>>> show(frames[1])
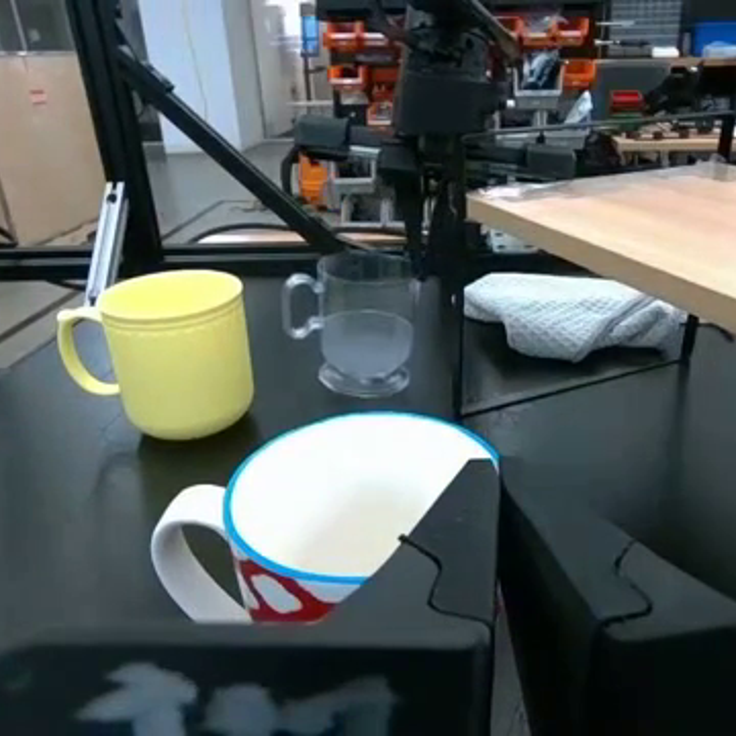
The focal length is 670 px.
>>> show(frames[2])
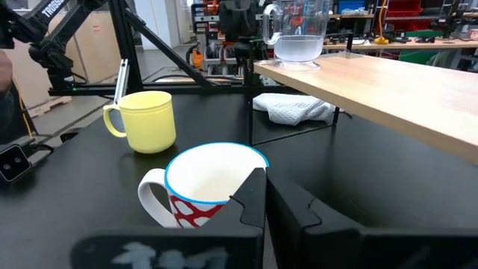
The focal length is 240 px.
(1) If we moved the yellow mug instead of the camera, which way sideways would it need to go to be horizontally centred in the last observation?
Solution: right
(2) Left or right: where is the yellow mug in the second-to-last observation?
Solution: left
